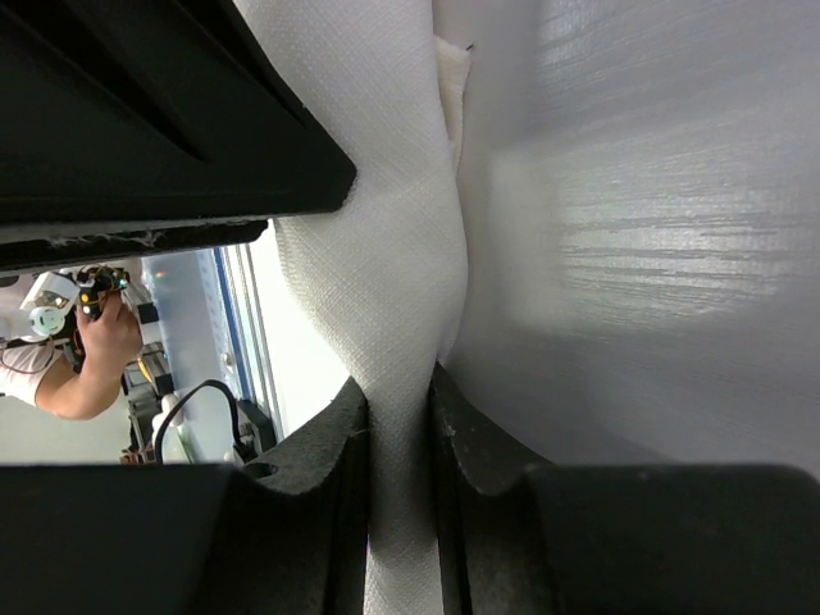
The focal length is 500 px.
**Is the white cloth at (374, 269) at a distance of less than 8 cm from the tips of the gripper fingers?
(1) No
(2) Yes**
(2)

